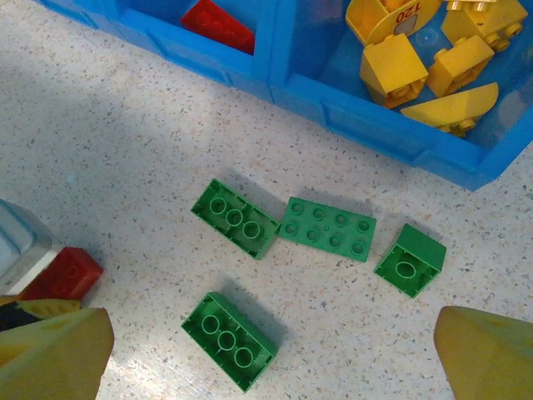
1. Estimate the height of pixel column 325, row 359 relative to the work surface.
Its height is 0.0 cm.
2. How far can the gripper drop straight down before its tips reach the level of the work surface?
I'd estimate 15.5 cm.
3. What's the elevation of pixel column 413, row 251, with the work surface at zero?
Its height is 2.9 cm.
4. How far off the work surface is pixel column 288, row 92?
Its height is 5.4 cm.
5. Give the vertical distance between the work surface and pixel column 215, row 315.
It's 2.1 cm up.
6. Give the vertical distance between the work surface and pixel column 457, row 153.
Its height is 5.6 cm.
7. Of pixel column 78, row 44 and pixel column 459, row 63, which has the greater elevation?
Pixel column 459, row 63 is higher.
